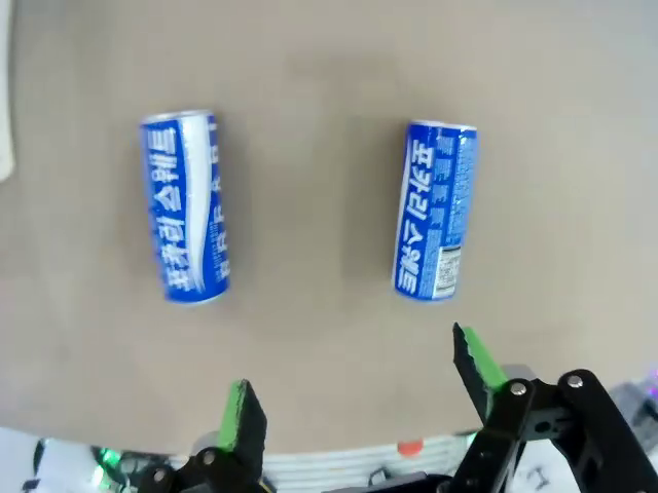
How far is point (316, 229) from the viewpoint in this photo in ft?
0.94

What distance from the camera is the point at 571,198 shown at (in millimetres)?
290

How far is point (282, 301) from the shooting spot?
308mm

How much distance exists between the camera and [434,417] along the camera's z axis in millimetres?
378

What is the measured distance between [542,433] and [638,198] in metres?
0.35

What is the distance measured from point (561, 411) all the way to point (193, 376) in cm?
32.6

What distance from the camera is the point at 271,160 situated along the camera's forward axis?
0.27 meters

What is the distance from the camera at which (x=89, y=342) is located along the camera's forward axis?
0.31 metres

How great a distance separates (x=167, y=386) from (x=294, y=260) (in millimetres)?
193

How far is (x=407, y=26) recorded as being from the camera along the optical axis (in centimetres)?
23.2

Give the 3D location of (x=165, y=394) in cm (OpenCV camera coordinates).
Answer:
(-17.1, 14.7, 34.1)

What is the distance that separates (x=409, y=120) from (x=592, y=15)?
0.705 feet

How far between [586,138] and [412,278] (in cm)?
21.0

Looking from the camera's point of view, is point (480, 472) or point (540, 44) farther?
point (540, 44)

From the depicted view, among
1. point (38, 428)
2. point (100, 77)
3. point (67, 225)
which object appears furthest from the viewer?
point (38, 428)

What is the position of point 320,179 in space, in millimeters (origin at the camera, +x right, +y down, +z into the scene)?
(-7, -54, 272)

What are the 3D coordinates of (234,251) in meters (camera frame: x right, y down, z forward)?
(-0.075, -0.001, 0.289)

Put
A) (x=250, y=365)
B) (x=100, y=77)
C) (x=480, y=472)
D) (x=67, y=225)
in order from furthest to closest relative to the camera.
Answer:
(x=250, y=365), (x=67, y=225), (x=100, y=77), (x=480, y=472)

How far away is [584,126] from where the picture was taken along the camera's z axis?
0.27 meters

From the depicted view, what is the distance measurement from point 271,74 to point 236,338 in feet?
0.72

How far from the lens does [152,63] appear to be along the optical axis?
0.749 feet

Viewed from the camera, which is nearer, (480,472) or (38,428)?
(480,472)
